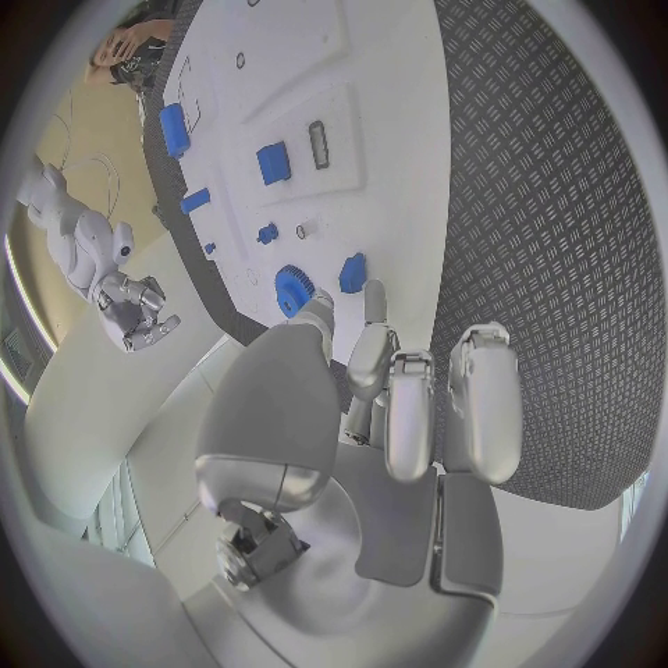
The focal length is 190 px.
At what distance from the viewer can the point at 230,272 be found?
28.4 cm

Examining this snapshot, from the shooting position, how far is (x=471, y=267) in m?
0.10

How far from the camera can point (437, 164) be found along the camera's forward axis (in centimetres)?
7.8

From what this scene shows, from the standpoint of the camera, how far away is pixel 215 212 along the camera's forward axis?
0.644 ft

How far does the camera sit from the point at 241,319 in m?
0.40

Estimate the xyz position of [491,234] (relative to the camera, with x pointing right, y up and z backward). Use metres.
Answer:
(0.088, 0.046, -0.083)

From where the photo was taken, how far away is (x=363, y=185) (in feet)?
0.34

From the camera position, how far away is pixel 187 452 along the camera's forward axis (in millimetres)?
840

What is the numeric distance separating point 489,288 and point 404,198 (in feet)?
0.23

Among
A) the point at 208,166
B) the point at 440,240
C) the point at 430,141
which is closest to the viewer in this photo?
the point at 430,141

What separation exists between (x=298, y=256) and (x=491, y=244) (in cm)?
16.1

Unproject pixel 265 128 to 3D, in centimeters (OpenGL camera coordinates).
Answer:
(-5.8, 13.0, -10.9)

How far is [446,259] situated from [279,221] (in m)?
0.15

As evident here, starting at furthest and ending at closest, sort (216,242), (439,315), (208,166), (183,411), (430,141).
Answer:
1. (183,411)
2. (216,242)
3. (208,166)
4. (439,315)
5. (430,141)

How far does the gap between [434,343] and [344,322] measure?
0.09m

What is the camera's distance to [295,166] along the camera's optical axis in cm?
11.5

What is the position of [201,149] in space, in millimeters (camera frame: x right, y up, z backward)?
(-178, 192, -162)

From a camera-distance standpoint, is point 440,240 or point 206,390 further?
point 206,390

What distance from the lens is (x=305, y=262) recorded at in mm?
179

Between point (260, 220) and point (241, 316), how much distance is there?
25.6 cm

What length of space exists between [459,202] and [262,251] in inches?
7.93

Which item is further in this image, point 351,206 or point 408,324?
point 408,324

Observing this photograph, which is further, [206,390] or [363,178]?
[206,390]
